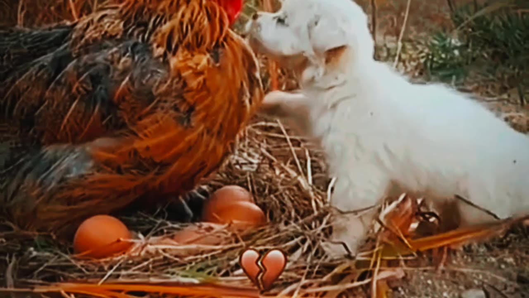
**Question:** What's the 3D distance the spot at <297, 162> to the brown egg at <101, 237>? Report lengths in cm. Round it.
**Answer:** 19

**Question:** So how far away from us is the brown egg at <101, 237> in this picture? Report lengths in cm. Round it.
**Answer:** 106

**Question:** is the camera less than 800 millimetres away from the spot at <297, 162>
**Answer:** No

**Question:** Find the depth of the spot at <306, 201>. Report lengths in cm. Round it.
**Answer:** 109

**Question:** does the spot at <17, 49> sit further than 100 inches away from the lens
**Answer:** No

